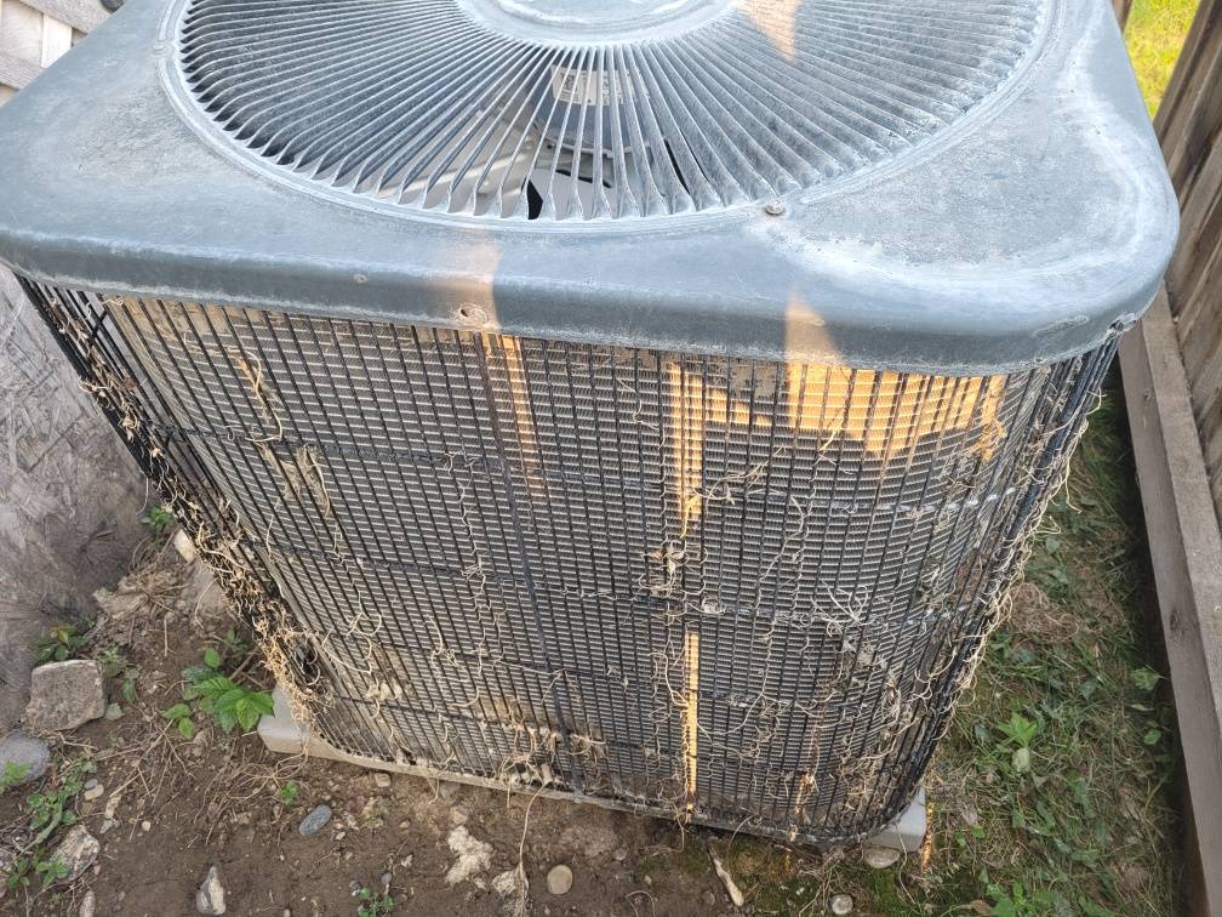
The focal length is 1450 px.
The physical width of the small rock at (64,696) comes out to 0.09 m.
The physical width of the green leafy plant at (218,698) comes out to 0.09 m.
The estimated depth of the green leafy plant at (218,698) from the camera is 1.46 m.
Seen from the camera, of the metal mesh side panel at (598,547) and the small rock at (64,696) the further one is the small rock.
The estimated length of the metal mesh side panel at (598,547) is 0.71 m.
